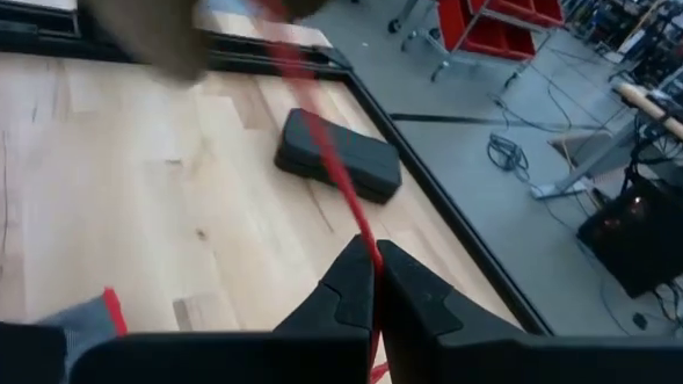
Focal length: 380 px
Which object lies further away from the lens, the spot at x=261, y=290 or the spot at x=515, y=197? The spot at x=515, y=197
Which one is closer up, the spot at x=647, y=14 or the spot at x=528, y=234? The spot at x=528, y=234
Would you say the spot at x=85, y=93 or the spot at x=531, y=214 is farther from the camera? The spot at x=531, y=214
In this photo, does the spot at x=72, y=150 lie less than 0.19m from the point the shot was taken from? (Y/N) N
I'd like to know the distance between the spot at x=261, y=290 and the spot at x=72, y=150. ~0.22m
